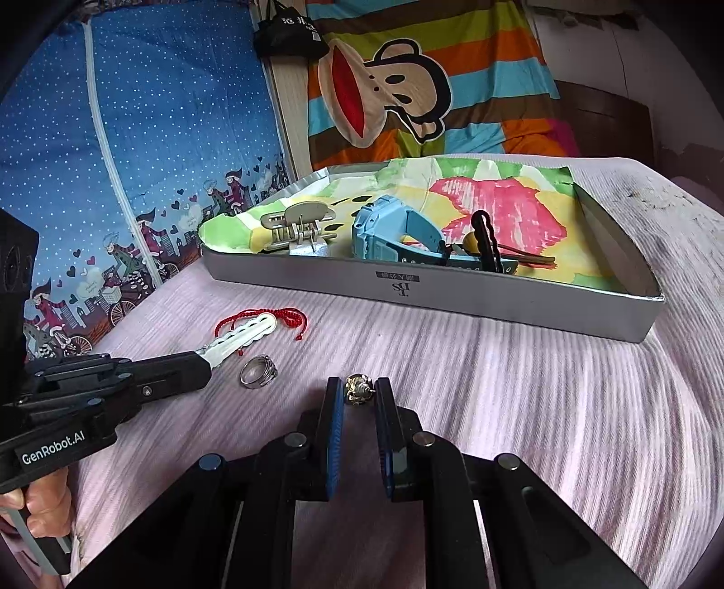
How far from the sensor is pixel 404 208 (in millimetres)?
189

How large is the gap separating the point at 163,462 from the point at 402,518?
114 mm

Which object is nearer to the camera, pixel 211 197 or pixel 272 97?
pixel 211 197

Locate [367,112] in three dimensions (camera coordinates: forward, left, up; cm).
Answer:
(104.1, -4.6, 94.0)

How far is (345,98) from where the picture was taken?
1.05m

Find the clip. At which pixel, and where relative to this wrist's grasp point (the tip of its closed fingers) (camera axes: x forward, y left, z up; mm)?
(240,342), offset (23, 69, 21)

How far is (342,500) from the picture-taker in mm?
85

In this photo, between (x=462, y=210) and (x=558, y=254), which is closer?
(x=558, y=254)

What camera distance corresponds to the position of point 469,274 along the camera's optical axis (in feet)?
0.41

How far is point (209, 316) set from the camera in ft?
0.60

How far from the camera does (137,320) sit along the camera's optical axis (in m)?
0.18

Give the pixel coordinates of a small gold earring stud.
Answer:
(358,391)

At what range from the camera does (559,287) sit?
107 millimetres

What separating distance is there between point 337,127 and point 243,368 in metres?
1.34

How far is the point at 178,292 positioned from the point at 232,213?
793 millimetres

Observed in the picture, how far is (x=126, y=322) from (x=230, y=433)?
0.18 metres

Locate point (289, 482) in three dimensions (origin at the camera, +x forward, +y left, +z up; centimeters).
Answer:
(6.3, 1.8, -4.4)

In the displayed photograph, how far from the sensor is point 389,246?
164 millimetres

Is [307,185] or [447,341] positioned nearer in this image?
[447,341]
